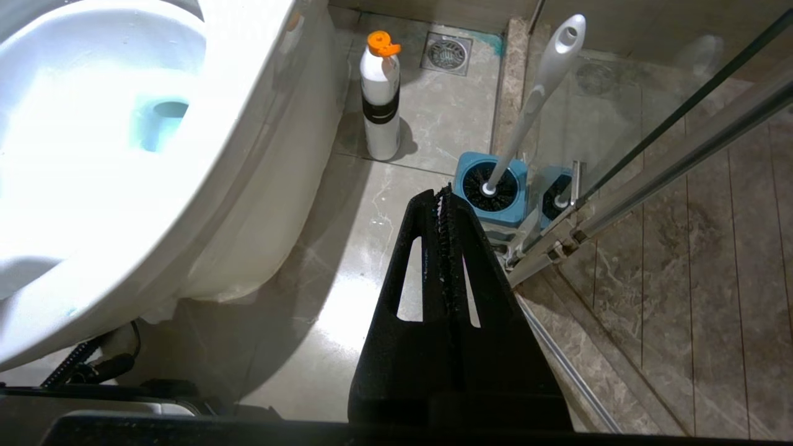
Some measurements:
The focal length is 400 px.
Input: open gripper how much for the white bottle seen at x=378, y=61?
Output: Around 0.05 m across.
